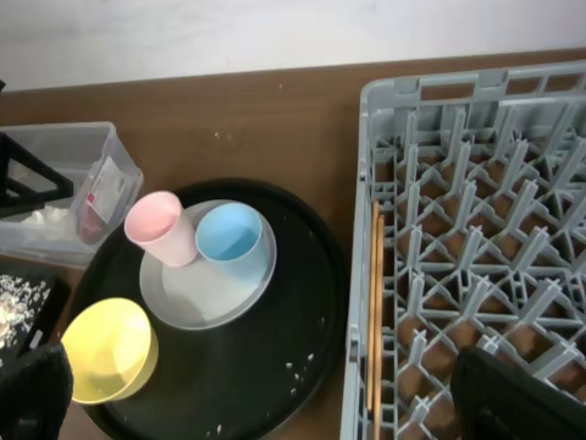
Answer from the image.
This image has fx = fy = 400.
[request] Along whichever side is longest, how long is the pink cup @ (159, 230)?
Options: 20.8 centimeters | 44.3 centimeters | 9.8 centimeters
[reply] 9.8 centimeters
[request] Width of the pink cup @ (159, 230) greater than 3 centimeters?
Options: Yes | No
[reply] Yes
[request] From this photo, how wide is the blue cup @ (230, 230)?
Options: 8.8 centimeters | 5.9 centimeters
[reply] 8.8 centimeters
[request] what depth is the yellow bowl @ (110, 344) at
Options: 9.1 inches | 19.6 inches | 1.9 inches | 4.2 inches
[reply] 19.6 inches
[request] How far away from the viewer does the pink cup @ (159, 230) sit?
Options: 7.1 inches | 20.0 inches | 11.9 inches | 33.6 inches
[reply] 20.0 inches
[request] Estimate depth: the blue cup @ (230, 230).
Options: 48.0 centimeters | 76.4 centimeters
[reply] 48.0 centimeters
